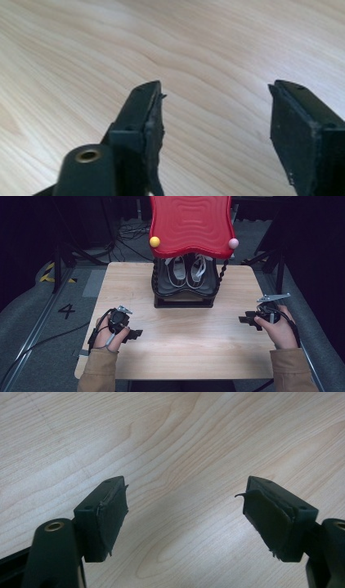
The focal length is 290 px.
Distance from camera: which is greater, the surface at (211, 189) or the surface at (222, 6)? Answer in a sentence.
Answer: The surface at (222, 6) lies farther out.
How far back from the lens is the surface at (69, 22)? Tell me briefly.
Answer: About 27 centimetres from the camera.
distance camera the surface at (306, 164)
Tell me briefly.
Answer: Maybe 8 centimetres.
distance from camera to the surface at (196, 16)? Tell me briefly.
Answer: Around 24 centimetres.
